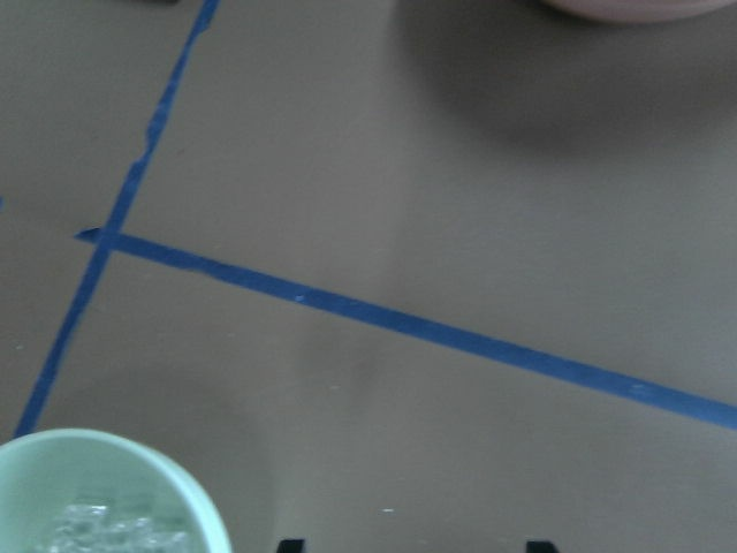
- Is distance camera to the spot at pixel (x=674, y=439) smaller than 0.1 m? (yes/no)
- no
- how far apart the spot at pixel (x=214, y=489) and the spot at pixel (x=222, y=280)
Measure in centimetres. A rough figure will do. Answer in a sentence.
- Measured in 3D, the distance from the spot at pixel (x=214, y=489) to the spot at pixel (x=222, y=280) is 10 cm.
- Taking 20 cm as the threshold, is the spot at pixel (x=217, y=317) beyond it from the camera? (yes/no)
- yes
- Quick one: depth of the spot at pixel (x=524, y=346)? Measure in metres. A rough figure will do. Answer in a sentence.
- In this image, the depth of the spot at pixel (x=524, y=346) is roughly 0.25 m.
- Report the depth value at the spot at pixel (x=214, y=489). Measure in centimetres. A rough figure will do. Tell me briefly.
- The depth of the spot at pixel (x=214, y=489) is 25 cm.
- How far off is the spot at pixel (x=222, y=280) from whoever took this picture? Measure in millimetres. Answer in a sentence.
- The z-distance from the camera to the spot at pixel (x=222, y=280) is 275 mm.
